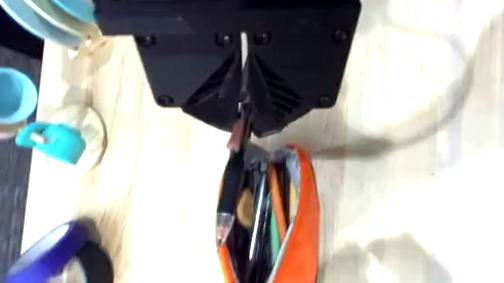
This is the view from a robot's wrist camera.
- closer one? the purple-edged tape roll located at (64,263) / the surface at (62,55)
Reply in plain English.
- The purple-edged tape roll located at (64,263) is nearer.
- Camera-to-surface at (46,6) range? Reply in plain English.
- About 0.362 metres from the camera.
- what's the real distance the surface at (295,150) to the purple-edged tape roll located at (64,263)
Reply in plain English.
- Approximately 0.299 metres.
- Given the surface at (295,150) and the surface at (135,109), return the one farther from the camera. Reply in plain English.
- The surface at (135,109), it's more distant.
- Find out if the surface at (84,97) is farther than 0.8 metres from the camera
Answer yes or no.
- No
